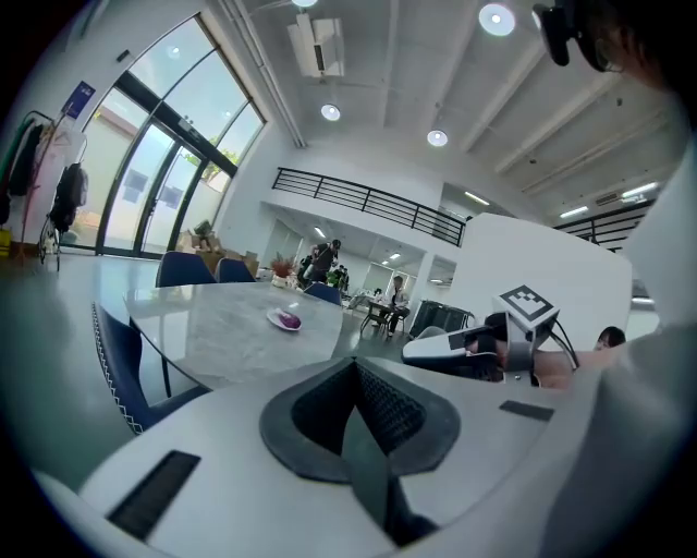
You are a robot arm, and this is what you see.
Where along the depth axis is the spot at pixel x=374, y=220, counting from the camera?
A) 2.06 metres B) 4.35 metres
B)
distance camera the spot at pixel x=450, y=183
A) 6.51 metres B) 9.71 metres C) 4.37 metres D) 14.48 metres
C)
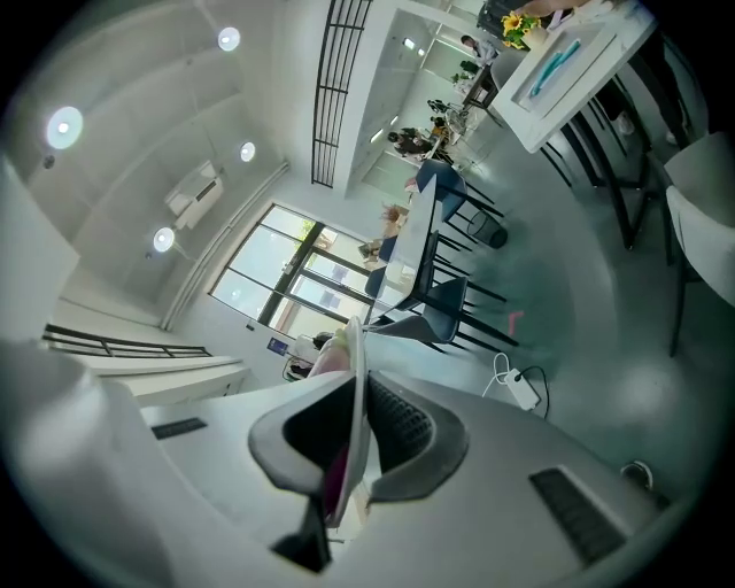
Where along the depth axis is the spot at pixel x=224, y=300, counting from the camera?
A) 3.97 metres B) 2.23 metres C) 7.07 metres
A)
distance camera the spot at pixel x=354, y=192
A) 5.64 metres B) 10.49 metres C) 1.63 metres D) 3.03 metres
A)
